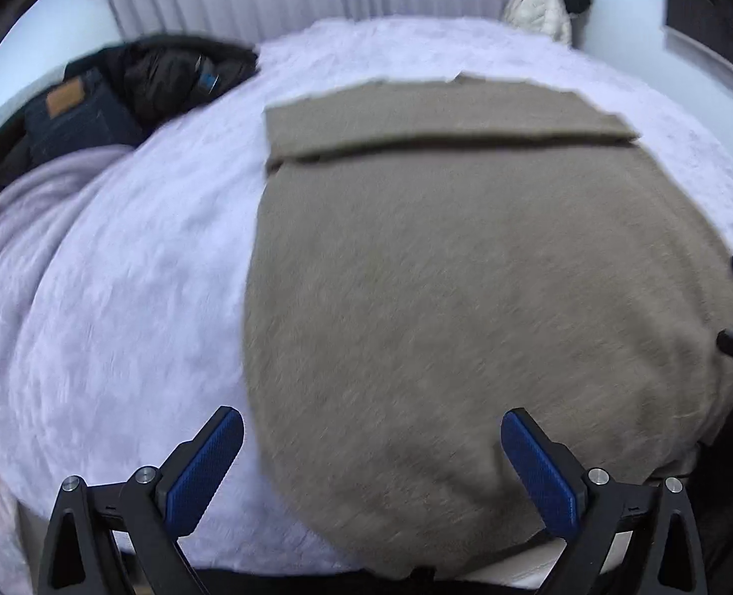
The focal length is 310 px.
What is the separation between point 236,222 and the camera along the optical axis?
0.215m

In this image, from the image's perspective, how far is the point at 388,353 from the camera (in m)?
0.140

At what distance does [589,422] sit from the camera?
11.9 centimetres

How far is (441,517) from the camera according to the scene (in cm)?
10.5

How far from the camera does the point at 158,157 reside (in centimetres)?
37.4

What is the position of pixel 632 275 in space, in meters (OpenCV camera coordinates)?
(0.169, -0.018, 0.144)

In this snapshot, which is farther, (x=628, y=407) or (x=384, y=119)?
(x=384, y=119)

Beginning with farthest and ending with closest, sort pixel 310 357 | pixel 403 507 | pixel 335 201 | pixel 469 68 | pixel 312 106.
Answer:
pixel 469 68, pixel 312 106, pixel 335 201, pixel 310 357, pixel 403 507

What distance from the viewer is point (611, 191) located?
0.183 meters

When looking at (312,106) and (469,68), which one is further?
(469,68)

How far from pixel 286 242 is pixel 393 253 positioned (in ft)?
0.225

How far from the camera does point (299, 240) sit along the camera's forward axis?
0.188 meters

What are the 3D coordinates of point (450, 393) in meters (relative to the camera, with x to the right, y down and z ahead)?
(0.037, 0.042, 0.130)

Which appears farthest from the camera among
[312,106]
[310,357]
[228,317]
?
[312,106]

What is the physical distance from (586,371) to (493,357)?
0.178 feet

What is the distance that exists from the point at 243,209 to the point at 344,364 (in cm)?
15.8

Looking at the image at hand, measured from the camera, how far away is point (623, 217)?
16.7cm

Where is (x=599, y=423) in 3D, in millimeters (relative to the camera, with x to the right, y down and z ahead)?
(122, 63, 118)

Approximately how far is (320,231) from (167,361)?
0.408ft

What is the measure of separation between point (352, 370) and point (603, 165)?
28.1cm

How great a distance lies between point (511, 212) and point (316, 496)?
193 mm

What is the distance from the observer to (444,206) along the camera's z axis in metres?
0.187

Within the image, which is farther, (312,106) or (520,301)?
(312,106)
